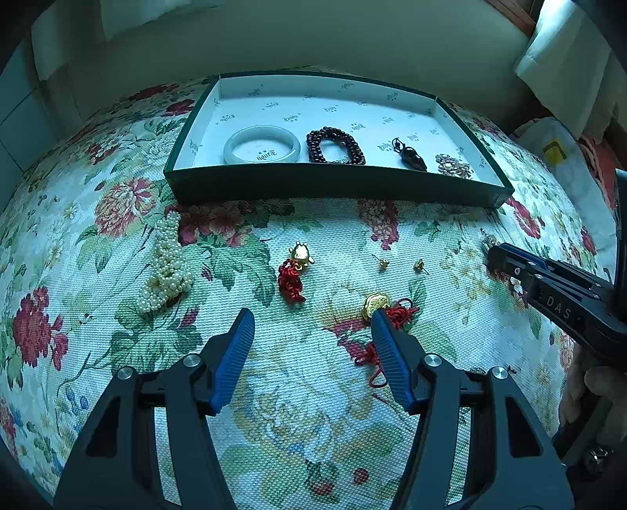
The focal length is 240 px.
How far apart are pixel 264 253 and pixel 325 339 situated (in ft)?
0.221

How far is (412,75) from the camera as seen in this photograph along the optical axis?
44.5 cm

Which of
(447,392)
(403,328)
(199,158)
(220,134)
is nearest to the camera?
(447,392)

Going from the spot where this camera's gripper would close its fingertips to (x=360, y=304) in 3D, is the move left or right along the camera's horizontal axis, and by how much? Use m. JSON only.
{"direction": "right", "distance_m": 0.030}

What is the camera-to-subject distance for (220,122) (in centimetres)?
22.9

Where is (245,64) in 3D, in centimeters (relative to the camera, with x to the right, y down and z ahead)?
(-14.4, -39.9, 38.0)

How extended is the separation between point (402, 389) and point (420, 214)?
159 millimetres

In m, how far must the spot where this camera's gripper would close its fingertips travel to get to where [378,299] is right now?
0.043

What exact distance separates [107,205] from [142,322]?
0.126 metres

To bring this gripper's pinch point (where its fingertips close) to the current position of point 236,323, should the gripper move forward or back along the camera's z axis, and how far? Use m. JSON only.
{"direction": "back", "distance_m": 0.026}

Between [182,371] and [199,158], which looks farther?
[199,158]

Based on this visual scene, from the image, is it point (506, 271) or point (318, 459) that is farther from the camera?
point (506, 271)

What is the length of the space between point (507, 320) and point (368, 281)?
0.445 feet

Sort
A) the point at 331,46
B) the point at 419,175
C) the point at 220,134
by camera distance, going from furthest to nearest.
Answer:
the point at 331,46
the point at 220,134
the point at 419,175

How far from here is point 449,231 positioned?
189 millimetres

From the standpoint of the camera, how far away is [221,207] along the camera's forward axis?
0.562ft

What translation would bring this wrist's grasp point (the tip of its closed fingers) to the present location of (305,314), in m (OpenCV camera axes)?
(-0.004, 0.001, 0.009)

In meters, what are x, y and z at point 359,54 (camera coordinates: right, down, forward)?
(0.104, -0.446, 0.398)

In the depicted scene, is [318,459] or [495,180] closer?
[318,459]

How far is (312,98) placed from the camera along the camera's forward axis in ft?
0.909

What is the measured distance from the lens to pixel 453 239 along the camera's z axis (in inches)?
7.29

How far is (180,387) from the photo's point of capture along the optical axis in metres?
0.061

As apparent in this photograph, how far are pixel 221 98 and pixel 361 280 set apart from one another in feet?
0.966

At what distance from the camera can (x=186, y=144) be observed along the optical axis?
0.569 ft

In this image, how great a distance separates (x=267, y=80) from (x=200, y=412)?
0.345m

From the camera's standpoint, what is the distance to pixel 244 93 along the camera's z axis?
267 millimetres

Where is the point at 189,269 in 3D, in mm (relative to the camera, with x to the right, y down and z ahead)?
(-80, 10, 140)
